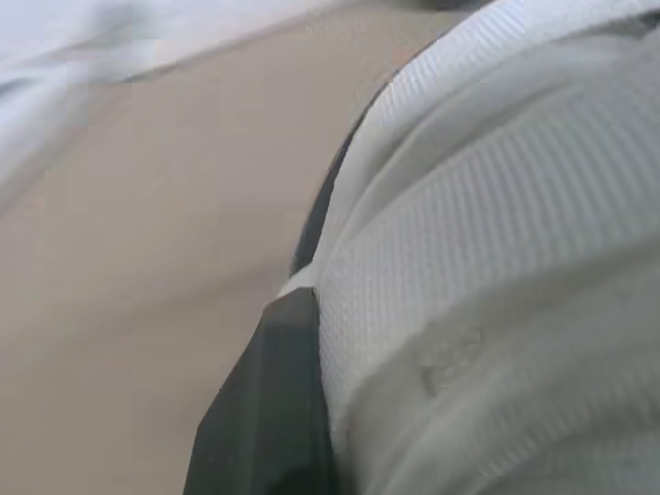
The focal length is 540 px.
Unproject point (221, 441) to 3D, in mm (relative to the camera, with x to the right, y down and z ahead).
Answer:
(-12, 22, 60)

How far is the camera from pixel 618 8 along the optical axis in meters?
0.074

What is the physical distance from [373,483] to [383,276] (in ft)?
0.078

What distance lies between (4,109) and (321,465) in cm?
47.1

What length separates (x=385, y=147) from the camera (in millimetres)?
78

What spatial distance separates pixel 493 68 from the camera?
0.237 feet

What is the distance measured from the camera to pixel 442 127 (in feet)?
0.236

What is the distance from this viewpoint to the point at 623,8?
0.074m

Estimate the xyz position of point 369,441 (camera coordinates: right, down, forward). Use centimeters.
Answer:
(0.5, 2.2, 6.1)

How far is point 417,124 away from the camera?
0.248 feet

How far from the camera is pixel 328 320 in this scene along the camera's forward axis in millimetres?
69

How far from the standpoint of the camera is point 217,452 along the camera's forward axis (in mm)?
59

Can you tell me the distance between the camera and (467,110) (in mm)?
71

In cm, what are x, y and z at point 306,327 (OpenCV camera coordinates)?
(-0.3, 1.0, 6.8)

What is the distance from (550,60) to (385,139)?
0.023 metres
